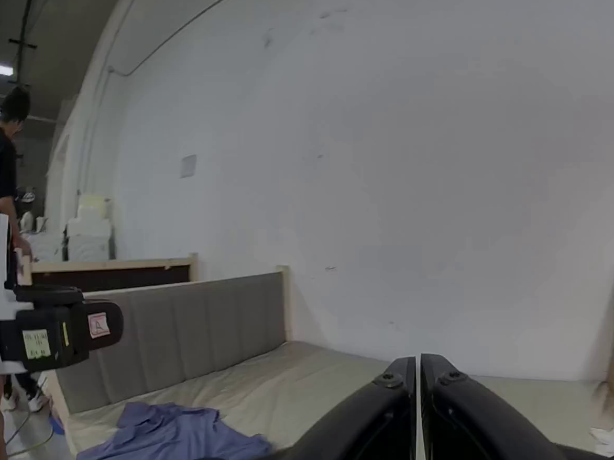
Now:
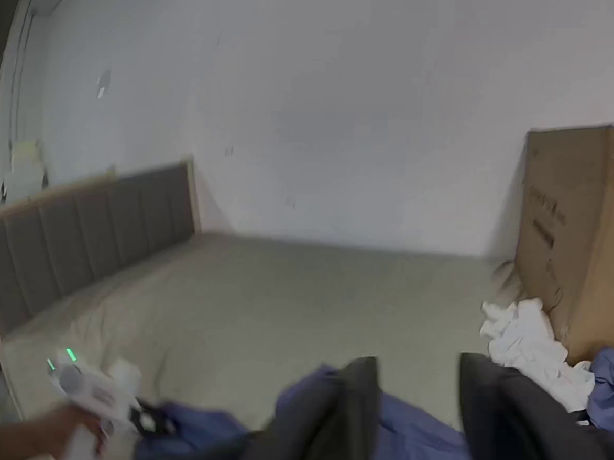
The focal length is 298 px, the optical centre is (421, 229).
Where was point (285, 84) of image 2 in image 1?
[392, 213]
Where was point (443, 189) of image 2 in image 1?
[545, 320]
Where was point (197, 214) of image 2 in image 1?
[289, 323]
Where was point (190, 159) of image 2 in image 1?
[286, 270]
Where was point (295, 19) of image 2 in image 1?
[400, 149]
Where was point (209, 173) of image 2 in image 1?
[306, 286]
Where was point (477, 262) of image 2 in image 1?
[576, 386]
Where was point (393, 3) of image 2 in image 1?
[496, 141]
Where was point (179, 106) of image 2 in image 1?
[275, 215]
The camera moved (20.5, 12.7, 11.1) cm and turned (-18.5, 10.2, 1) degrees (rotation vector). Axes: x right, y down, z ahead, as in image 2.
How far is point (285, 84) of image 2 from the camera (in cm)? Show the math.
Match in image 1: (392, 213)
Lens distortion: too large to triangulate
Estimated depth ~ 103.2 cm
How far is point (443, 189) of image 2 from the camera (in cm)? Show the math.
Match in image 1: (545, 320)
Lens distortion: too large to triangulate
Estimated depth ~ 108.8 cm
